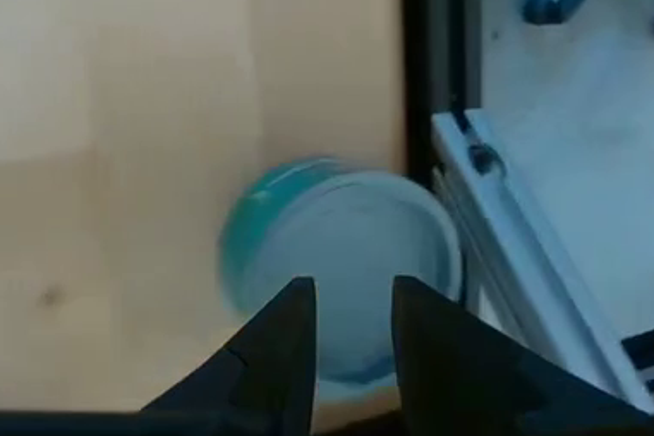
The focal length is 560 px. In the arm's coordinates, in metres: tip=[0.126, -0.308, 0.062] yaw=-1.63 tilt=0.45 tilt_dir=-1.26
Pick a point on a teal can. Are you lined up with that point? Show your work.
Teal can: at (335, 222)
Where the gripper would land: (273, 249)
Error right in the image ≈ 0.019 m
Error up in the image ≈ 0.006 m
Image right, in the arm's axes = (cos(yaw), sin(yaw)) = (cos(-1.63), sin(-1.63)) = (-0.059, -0.998)
Image up, in the arm's axes = (-sin(yaw), cos(yaw)) = (0.998, -0.059)
Move = error right × image right + error up × image up = 0.019 × (-0.059, -0.998) + 0.006 × (0.998, -0.059) = (0.005, -0.019) m
Target = tip + move = (0.126, -0.308) + (0.005, -0.019) = (0.131, -0.327) m
Length of the move = √(0.005² + (-0.019)²) = 0.01965 m
Lined up (within 0.02 m)? 0.01965 < 0.02, so yes
